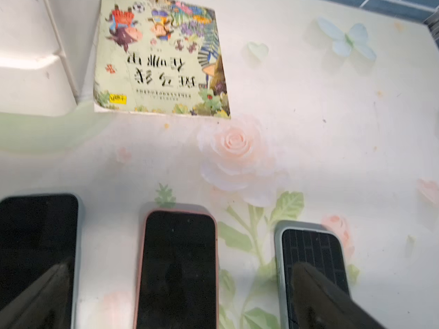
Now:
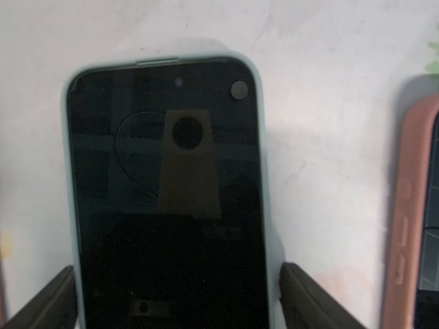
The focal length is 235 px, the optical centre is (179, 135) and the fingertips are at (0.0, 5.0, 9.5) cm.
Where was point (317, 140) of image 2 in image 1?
[110, 228]
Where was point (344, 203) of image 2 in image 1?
[120, 257]
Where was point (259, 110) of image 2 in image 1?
[79, 215]
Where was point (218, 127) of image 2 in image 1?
[62, 222]
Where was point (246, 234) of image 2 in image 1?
[68, 270]
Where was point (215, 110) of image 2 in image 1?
[62, 215]
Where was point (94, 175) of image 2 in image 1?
[2, 244]
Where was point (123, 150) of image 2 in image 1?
[18, 233]
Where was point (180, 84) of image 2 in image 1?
[48, 204]
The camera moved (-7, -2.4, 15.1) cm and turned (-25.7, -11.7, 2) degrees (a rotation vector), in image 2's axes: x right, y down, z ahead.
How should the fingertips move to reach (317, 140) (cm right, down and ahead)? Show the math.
In image 1: (110, 228)
Lens distortion: small
With the camera's turn undone = (110, 228) rotated by (25.7, 11.7, -2) degrees = (165, 118)
Parallax in x = 165 - 317 = -152 px
Pixels from centre = 165 - 179 = -14 px
Depth = (focal length * move right - pixels from centre * move ahead) / parallax = (235 * (-7) - (-14) * 15.1) / (-152) = (-1645 - (-211.4)) / (-152) = -1433.6 / (-152) = 9.4 cm
Right of the camera = (x - centre x) * depth / focal length = (317 - 179) * 9.4 / 235 = 5.5 cm
Down from the camera = (y - centre y) * depth / focal length = (140 - 135) * 9.4 / 235 = 0.2 cm
From the fingertips = (right, down, depth) - fingertips = (5.5, 0.2, 9.4) - (0.0, 5.0, 9.5) = (5.5, -4.8, -0.1) cm
Between the fingers? no
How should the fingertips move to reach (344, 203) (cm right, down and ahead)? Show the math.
In image 1: (120, 257)
Lens distortion: small
With the camera's turn undone = (120, 257) rotated by (25.7, 11.7, -2) degrees = (176, 141)
Parallax in x = 176 - 344 = -168 px
Pixels from centre = 176 - 179 = -3 px
Depth = (focal length * move right - pixels from centre * move ahead) / parallax = (235 * (-7) - (-3) * 15.1) / (-168) = (-1645 - (-45.3)) / (-168) = -1599.7 / (-168) = 9.5 cm
Right of the camera = (x - centre x) * depth / focal length = (344 - 179) * 9.5 / 235 = 6.7 cm
Down from the camera = (y - centre y) * depth / focal length = (203 - 135) * 9.5 / 235 = 2.7 cm
From the fingertips = (right, down, depth) - fingertips = (6.7, 2.7, 9.5) - (0.0, 5.0, 9.5) = (6.7, -2.3, 0.0) cm
Between the fingers? no
